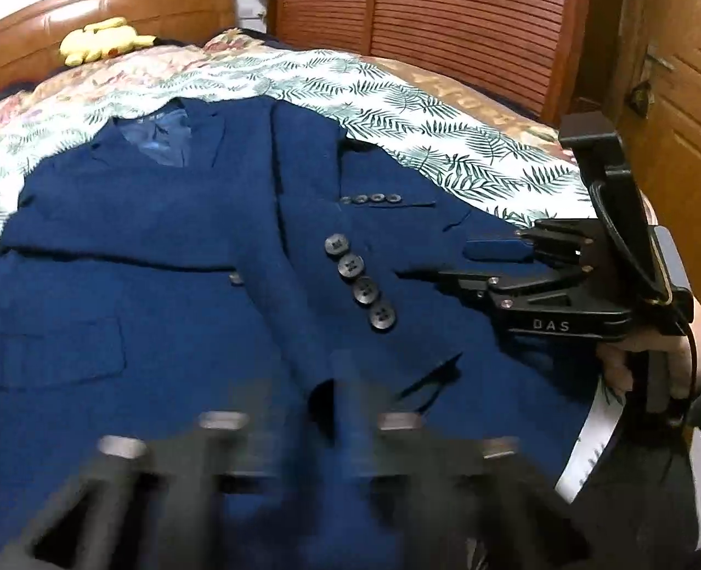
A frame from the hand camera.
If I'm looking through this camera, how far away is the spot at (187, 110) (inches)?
17.7 in
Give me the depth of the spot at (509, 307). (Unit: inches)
6.6 in
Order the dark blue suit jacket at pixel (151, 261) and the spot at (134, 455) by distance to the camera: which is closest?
The spot at (134, 455)
